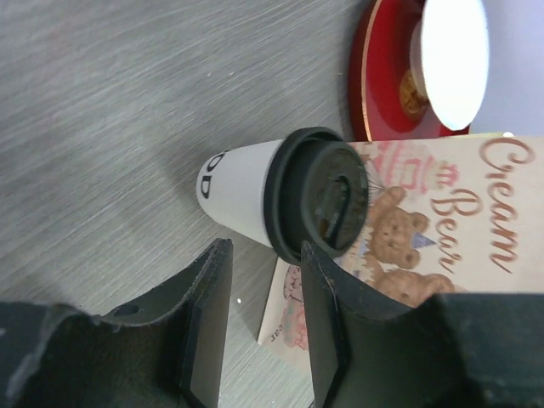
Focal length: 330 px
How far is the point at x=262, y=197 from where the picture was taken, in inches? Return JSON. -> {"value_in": 7.4}
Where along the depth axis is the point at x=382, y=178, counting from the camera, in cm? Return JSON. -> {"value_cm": 27.2}
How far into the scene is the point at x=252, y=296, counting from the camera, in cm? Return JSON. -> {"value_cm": 32.7}
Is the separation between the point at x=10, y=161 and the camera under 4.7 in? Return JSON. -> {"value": false}
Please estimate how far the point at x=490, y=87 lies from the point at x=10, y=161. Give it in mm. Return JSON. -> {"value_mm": 672}
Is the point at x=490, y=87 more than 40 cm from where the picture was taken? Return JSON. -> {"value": true}
